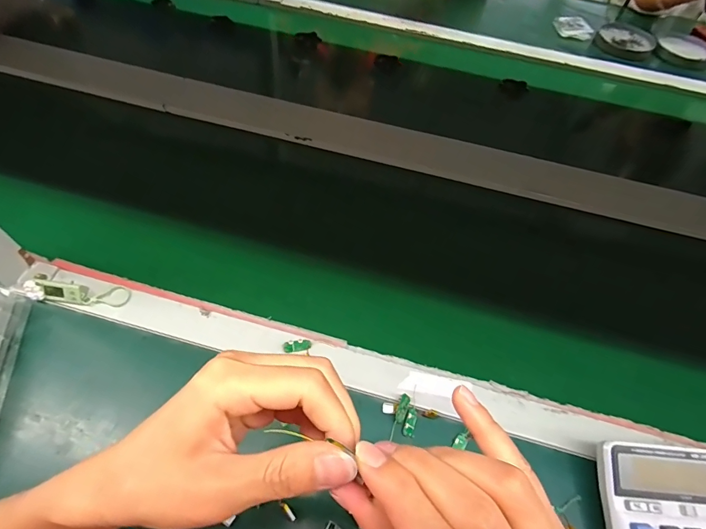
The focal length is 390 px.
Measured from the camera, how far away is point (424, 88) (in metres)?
1.00

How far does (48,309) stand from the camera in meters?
0.41

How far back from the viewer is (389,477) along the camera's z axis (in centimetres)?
15.1

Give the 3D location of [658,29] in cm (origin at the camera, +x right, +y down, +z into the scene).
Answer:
(77.6, -59.5, 100.3)

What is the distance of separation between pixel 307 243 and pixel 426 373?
724 millimetres

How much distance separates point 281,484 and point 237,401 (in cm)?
3.8

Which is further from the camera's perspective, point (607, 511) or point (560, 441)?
point (560, 441)

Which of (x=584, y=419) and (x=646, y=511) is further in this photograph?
(x=584, y=419)

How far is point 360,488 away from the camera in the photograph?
15.9 cm

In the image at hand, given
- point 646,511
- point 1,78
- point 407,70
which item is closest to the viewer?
point 646,511

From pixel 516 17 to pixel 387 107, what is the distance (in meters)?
0.36

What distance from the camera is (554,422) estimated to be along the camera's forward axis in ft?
1.27

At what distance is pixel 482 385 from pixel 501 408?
0.096 ft

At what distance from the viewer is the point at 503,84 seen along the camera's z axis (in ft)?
2.44

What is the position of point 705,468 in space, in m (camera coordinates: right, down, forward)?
(0.310, 0.180, 0.343)

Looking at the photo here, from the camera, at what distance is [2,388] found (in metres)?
0.37

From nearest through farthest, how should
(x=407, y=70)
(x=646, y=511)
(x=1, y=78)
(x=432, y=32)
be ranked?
1. (x=646, y=511)
2. (x=1, y=78)
3. (x=432, y=32)
4. (x=407, y=70)

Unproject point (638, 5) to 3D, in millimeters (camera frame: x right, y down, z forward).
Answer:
(654, -593, 905)

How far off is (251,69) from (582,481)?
95.8 cm

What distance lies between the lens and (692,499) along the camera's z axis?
1.094 ft

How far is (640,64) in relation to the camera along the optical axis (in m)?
0.82

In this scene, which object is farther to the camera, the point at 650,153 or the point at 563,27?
the point at 650,153

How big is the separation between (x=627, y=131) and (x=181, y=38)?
114.4 centimetres
